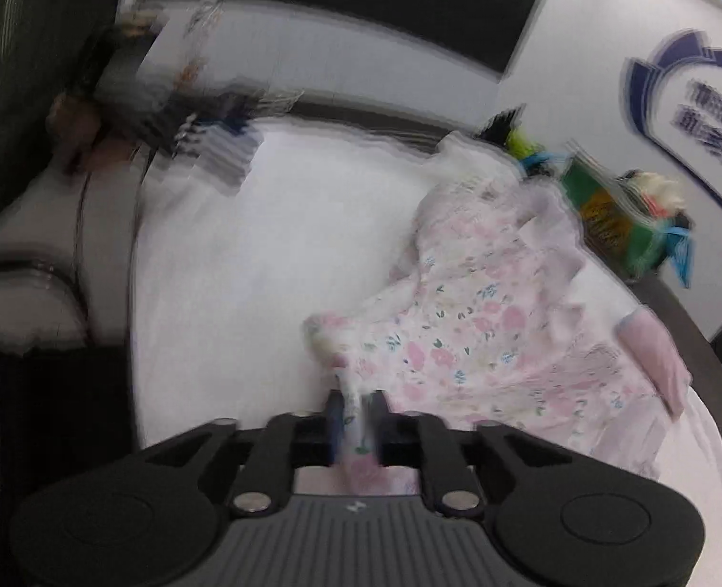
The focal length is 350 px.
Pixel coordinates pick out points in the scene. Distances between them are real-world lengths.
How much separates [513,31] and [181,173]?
278.0cm

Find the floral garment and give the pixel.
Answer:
[492,332]

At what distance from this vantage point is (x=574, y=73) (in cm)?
206.7

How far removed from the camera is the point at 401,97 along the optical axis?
2.18 meters

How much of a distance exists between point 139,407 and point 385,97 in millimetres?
2425

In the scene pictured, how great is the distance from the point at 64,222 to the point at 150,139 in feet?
5.15

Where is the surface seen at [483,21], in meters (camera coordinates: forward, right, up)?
(1.852, 0.859, 1.940)

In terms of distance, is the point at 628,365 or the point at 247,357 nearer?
the point at 247,357

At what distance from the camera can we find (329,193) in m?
0.43

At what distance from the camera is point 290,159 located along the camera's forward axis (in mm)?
478

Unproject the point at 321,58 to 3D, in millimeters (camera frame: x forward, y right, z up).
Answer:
(1794, -235, 1418)

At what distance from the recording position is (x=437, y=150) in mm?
754

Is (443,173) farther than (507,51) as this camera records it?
No

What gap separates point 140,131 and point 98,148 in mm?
63

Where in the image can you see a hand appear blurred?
[76,125]

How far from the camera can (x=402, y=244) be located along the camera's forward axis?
398 mm

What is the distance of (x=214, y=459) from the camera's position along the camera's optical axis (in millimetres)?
67

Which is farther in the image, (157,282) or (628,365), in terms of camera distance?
(628,365)

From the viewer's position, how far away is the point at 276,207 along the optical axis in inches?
14.90
